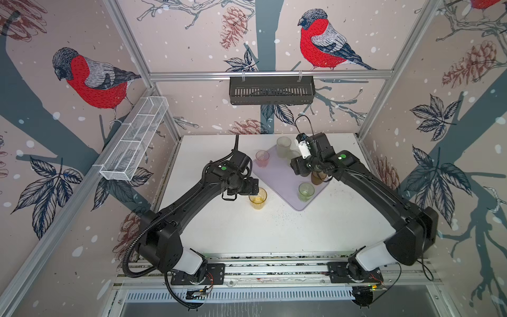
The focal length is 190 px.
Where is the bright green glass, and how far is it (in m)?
(306, 191), 0.958 m
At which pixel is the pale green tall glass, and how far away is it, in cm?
(283, 142), 105.8 cm
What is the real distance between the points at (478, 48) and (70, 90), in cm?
124.3
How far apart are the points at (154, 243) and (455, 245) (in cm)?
94.5
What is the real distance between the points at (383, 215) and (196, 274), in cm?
59.4
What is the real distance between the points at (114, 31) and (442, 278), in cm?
160.1
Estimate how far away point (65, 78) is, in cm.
57.1
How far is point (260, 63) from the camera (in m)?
0.935
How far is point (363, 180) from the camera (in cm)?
49.9
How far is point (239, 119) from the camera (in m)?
1.180
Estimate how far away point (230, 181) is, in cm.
58.7
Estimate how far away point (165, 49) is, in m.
0.863
